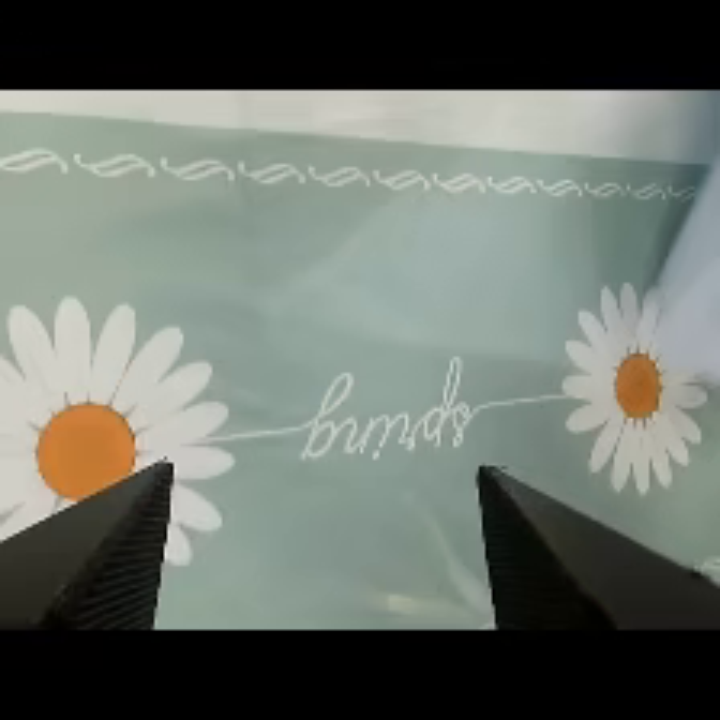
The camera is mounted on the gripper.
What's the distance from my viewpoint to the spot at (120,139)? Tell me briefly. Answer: Looking through the camera, the spot at (120,139) is about 318 mm away.
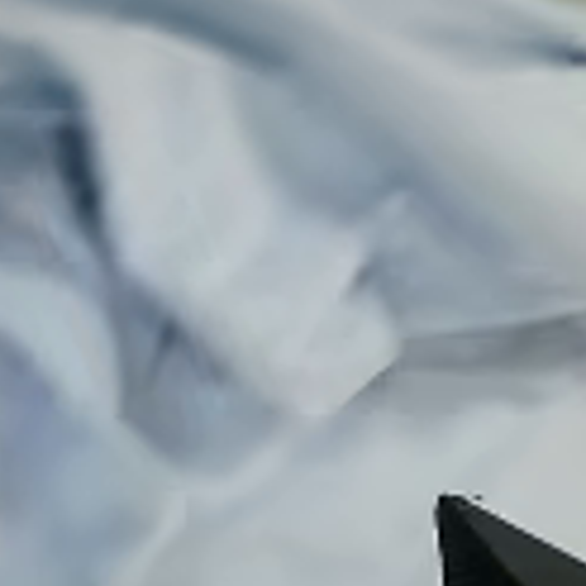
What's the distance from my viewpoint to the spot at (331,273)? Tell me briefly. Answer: Looking through the camera, the spot at (331,273) is about 355 mm away.
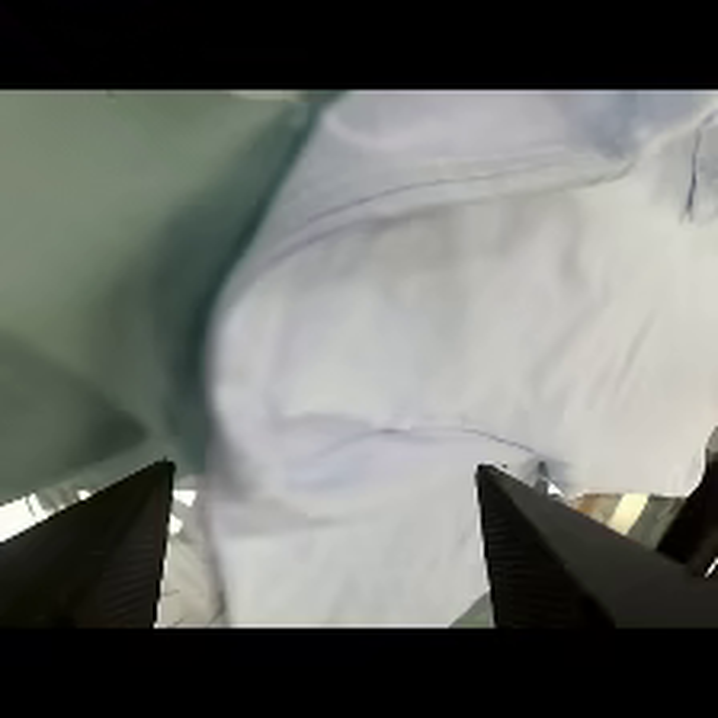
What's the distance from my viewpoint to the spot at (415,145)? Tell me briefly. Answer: Looking through the camera, the spot at (415,145) is about 202 mm away.
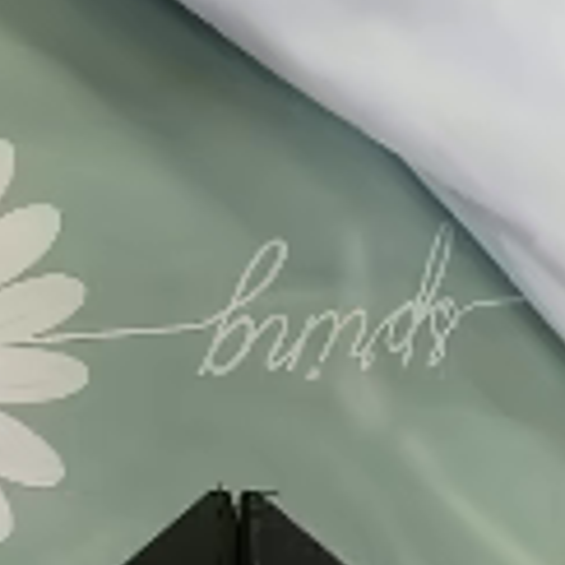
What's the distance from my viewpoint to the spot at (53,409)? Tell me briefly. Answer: Looking through the camera, the spot at (53,409) is about 275 mm away.
